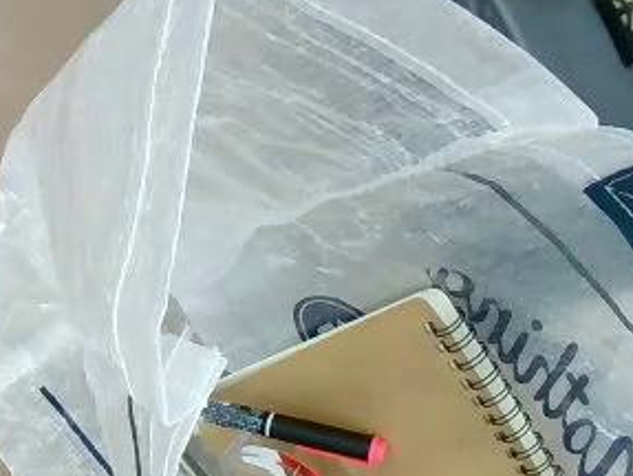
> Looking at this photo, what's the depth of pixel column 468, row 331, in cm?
Approx. 26.3 cm.
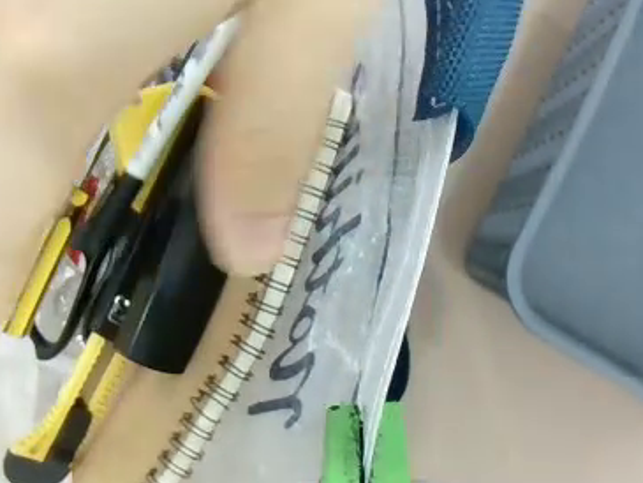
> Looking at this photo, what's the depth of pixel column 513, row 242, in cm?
Approx. 25.4 cm.
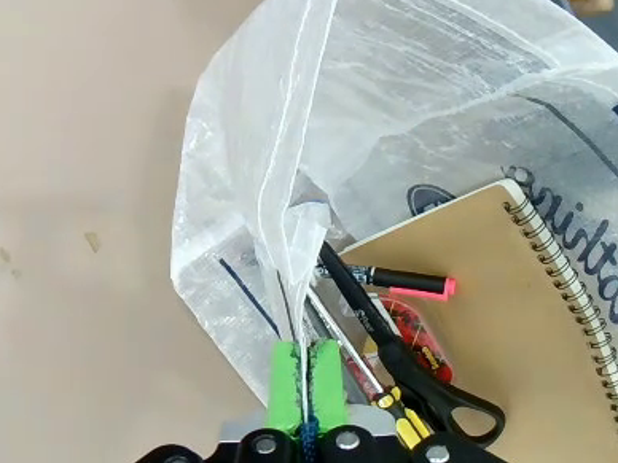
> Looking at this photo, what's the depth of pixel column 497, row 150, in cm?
Approx. 25.1 cm.
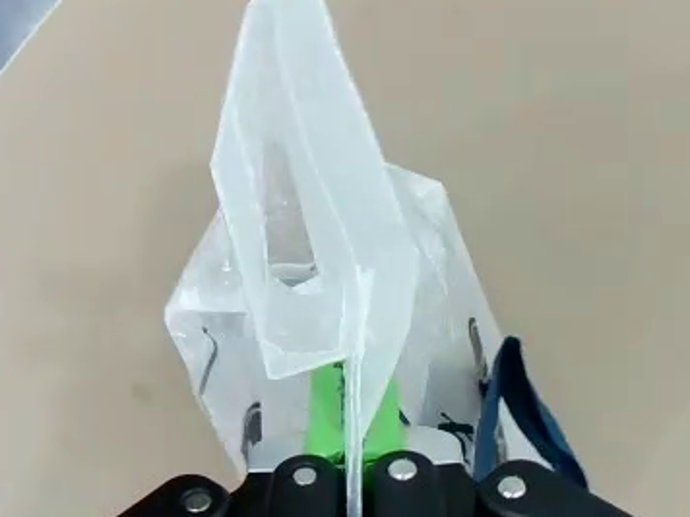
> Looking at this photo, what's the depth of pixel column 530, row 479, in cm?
Approx. 10.2 cm.
